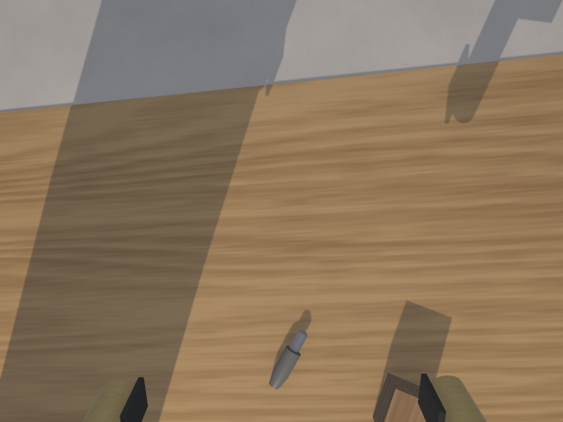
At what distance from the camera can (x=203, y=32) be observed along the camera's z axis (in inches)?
9.17

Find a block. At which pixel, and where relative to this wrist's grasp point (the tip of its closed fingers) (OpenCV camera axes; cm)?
(398, 402), offset (5.3, 2.7, 4.6)

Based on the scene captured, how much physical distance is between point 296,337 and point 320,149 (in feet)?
0.334

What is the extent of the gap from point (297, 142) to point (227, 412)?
15.1cm

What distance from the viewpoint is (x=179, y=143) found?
22.6 centimetres

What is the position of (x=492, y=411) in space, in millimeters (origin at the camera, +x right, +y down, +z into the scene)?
(104, 99, 193)

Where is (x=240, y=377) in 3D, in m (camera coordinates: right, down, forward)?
(-0.022, 0.089, 0.209)

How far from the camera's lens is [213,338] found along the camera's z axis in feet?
0.699

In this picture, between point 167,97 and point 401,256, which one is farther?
point 167,97

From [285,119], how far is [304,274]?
0.287 ft

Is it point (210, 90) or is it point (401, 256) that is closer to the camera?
point (401, 256)

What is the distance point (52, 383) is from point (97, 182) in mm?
117

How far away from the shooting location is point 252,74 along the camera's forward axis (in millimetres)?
227

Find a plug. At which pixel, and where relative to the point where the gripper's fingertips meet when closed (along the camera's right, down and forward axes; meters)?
(287, 360), offset (0.002, 0.016, 0.068)

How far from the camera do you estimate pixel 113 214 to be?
227mm

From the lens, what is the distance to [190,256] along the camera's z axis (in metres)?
0.219

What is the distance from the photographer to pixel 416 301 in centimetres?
20.2

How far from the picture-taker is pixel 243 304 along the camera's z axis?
213 millimetres

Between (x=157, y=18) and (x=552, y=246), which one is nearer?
(x=552, y=246)
